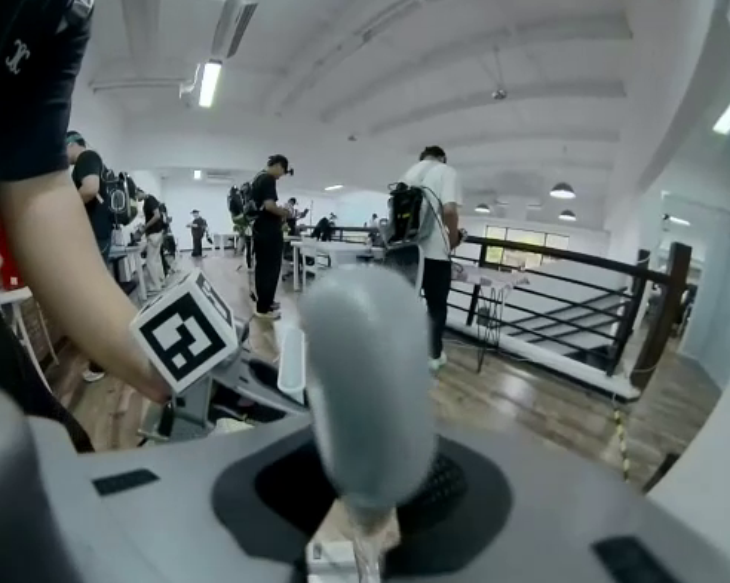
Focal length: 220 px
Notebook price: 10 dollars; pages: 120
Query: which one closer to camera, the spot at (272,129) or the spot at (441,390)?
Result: The spot at (441,390)
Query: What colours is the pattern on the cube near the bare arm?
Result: Black and white.
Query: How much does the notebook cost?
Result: The notebook costs 10 dollars.
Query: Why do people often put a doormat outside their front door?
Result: People use a doormat to wipe dirt and water off their shoes before going inside.
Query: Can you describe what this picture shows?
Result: It shows a bright indoor room with a wooden floor where several people stand near tables, some wearing backpacks, seen past a grey device and someone's arm in the foreground.
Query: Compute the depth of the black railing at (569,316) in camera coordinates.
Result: 1.6 m
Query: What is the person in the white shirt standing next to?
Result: The person in the white shirt is standing next to a black railing.
